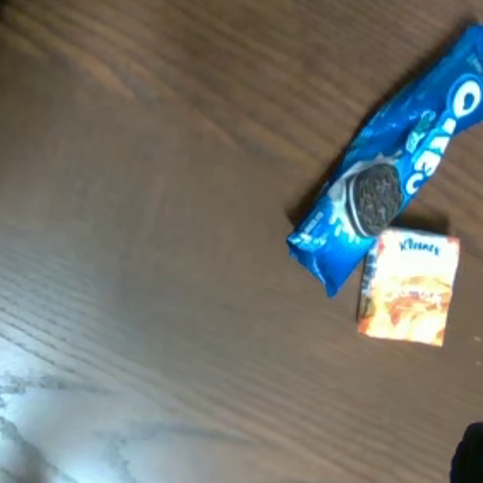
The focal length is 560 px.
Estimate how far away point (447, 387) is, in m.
0.401
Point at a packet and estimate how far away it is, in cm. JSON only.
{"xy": [458, 95], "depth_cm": 33.8}
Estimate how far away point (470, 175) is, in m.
0.389
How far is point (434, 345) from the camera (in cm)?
39.7
